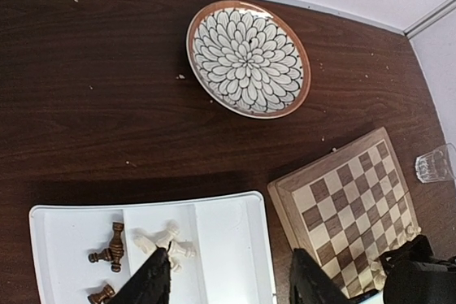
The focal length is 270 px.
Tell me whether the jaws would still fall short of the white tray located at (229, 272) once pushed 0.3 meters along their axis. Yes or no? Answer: no
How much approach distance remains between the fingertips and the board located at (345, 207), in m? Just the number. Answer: 0.233
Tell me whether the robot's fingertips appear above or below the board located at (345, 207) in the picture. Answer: below
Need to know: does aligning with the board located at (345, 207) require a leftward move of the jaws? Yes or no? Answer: no
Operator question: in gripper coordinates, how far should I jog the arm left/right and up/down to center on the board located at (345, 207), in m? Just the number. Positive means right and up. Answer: [0.177, -0.195]
